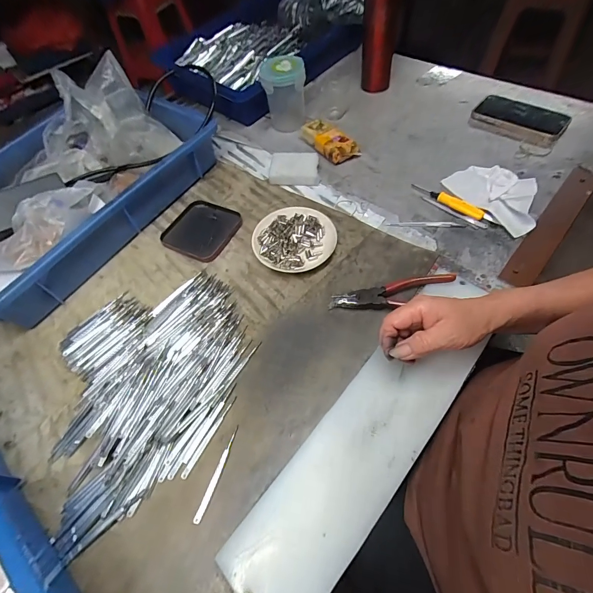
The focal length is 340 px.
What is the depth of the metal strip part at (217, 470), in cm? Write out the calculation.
Edges: (237, 427), (194, 524)
Actual size across the line of sight ≈ 11.0 cm
Size in the image = √((237 - 194)² + (524 - 427)²) = 106 px
Depth = focal length · actual size / size in the image = 340 · 11.0 / 106 = 35.3 cm
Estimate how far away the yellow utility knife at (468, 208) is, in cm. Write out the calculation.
Edges: (430, 192), (498, 224)
Actual size across the line of sight ≈ 10.9 cm
Size in the image = √((498 - 430)² + (224 - 192)²) = 75 px
Depth = focal length · actual size / size in the image = 340 · 10.9 / 75 = 49.4 cm
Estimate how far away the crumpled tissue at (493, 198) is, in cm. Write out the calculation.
Edges: (455, 172), (533, 228)
Actual size across the line of sight ≈ 14.2 cm
Size in the image = √((533 - 455)² + (228 - 172)²) = 96 px
Depth = focal length · actual size / size in the image = 340 · 14.2 / 96 = 50.3 cm
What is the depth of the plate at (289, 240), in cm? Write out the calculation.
Edges: (251, 240), (337, 240)
Actual size across the line of sight ≈ 12.6 cm
Size in the image = 337 - 251 = 86 px
Depth = focal length · actual size / size in the image = 340 · 12.6 / 86 = 49.8 cm
